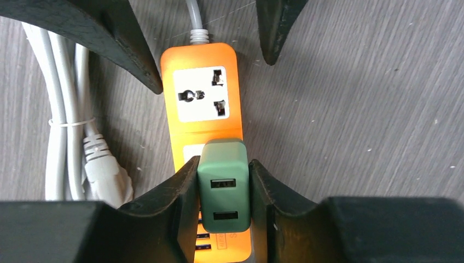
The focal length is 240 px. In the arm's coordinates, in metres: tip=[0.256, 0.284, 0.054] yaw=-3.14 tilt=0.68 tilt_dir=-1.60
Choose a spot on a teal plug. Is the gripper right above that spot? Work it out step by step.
Teal plug: at (222, 165)
Where the gripper would land: (224, 163)
Gap right in the picture ≈ -0.001 m
Gap up in the picture ≈ 0.010 m
Picture right, in the arm's axes = (cos(yaw), sin(yaw)) = (cos(-3.14), sin(-3.14)) = (-1.000, -0.002)
Picture up, in the arm's axes = (-sin(yaw), cos(yaw)) = (0.002, -1.000)
Move = gap right × picture right + gap up × picture up = -0.001 × (-1.000, -0.002) + 0.010 × (0.002, -1.000) = (0.001, -0.010) m
Goal = tip + move = (0.256, 0.284) + (0.001, -0.010) = (0.257, 0.274) m
Distance to move = √(0.001² + (-0.010)²) = 0.010 m
Lined up (within 0.02 m)? 0.010 < 0.02, so yes
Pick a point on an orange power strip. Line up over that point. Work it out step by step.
Orange power strip: at (198, 66)
Where the gripper would land: (224, 163)
Gap right in the picture ≈ -0.015 m
Gap up in the picture ≈ 0.060 m
Picture right, in the arm's axes = (cos(yaw), sin(yaw)) = (cos(-3.14), sin(-3.14)) = (-1.000, -0.002)
Picture up, in the arm's axes = (-sin(yaw), cos(yaw)) = (0.002, -1.000)
Move = gap right × picture right + gap up × picture up = -0.015 × (-1.000, -0.002) + 0.060 × (0.002, -1.000) = (0.015, -0.060) m
Goal = tip + move = (0.256, 0.284) + (0.015, -0.060) = (0.271, 0.224) m
Distance to move = √(0.015² + (-0.060)²) = 0.062 m
Lined up before moving (within 0.02 m)? 0.062 ≥ 0.02, so no
